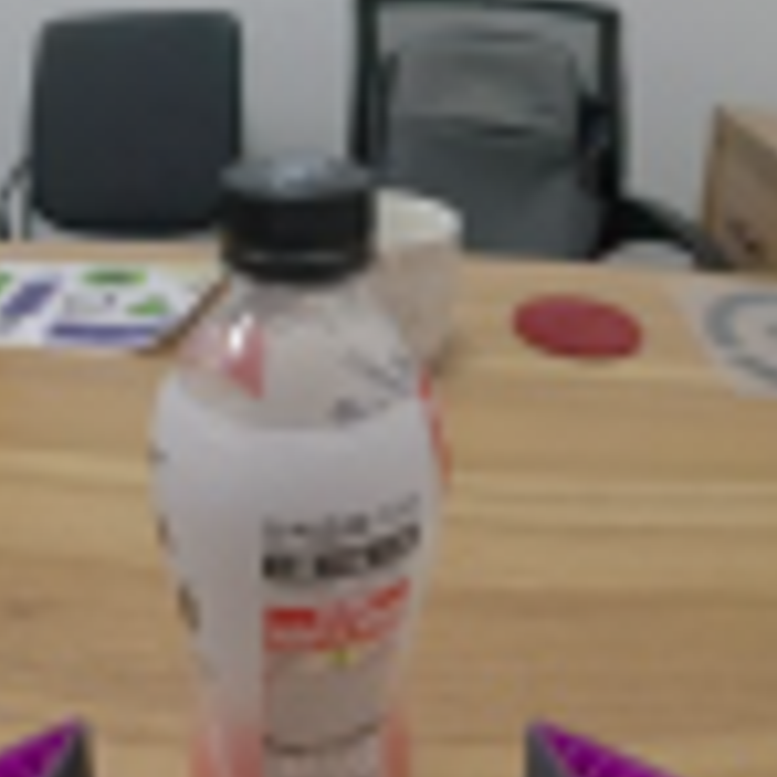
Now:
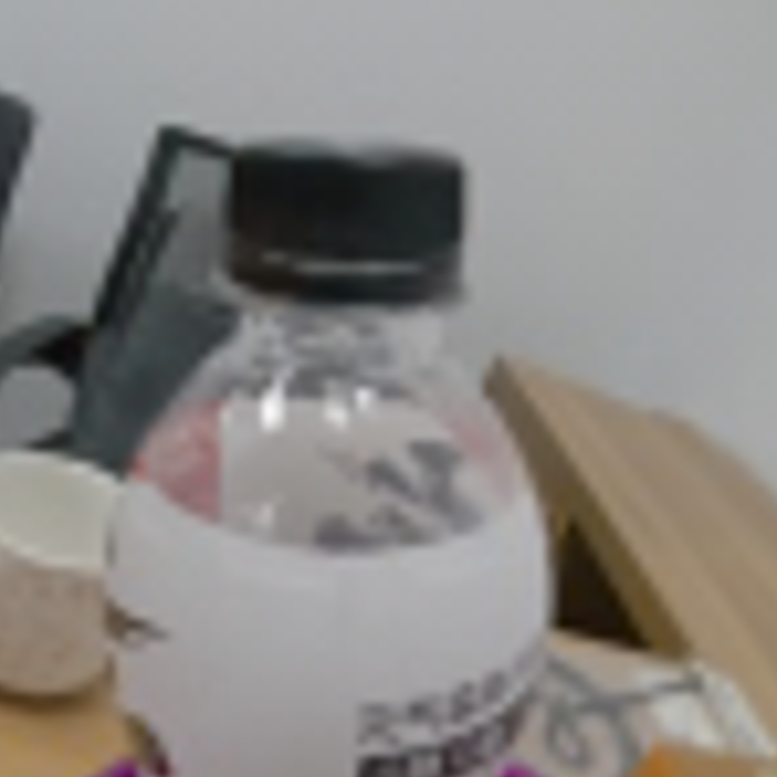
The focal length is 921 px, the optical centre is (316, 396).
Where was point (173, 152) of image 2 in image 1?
[372, 9]
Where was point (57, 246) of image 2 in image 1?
[294, 116]
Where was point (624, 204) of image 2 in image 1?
out of view
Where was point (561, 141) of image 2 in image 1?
out of view
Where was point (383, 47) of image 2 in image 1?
out of view
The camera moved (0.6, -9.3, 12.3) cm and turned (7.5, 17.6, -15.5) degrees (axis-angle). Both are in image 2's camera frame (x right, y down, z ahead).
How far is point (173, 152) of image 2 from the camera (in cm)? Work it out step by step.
Same point in image 1: (372, 9)
Lens distortion: too large to triangulate
Estimated depth ~ 125.1 cm
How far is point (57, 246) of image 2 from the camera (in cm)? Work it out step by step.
Same point in image 1: (294, 116)
Lens distortion: too large to triangulate
Estimated depth ~ 161.9 cm
